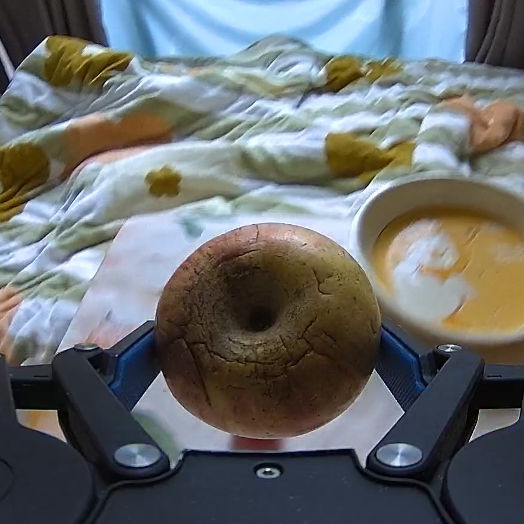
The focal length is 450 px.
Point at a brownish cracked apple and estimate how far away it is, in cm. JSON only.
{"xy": [268, 329], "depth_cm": 11.6}
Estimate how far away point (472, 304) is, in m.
0.32
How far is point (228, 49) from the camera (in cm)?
150.7
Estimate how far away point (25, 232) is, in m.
0.76
